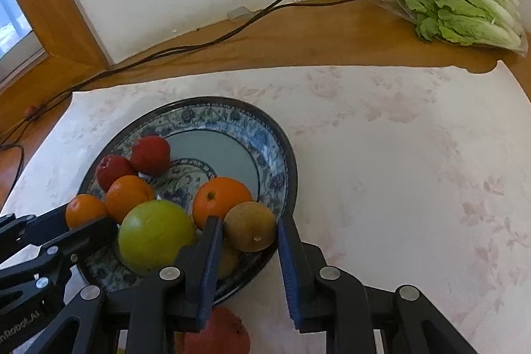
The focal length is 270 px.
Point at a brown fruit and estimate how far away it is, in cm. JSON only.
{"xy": [249, 222], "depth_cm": 11.3}
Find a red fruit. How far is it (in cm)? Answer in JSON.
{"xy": [223, 343], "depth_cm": 9.8}
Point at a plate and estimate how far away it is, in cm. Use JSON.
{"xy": [216, 137], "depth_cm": 20.8}
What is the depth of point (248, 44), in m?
0.323
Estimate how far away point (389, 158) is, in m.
0.165
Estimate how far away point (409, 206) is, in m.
0.140
